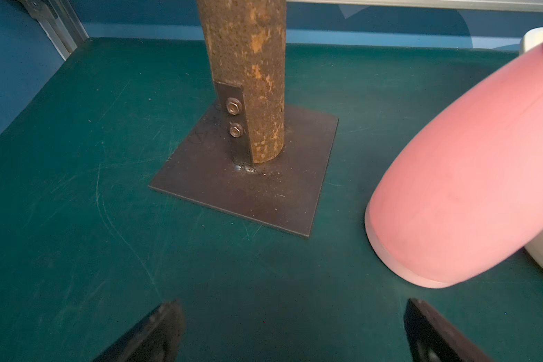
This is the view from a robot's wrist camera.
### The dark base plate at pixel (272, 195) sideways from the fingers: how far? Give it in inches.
left by 0.7

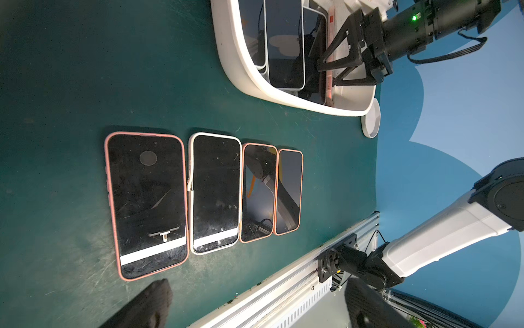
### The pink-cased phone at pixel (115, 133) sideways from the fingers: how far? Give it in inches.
left by 5.6

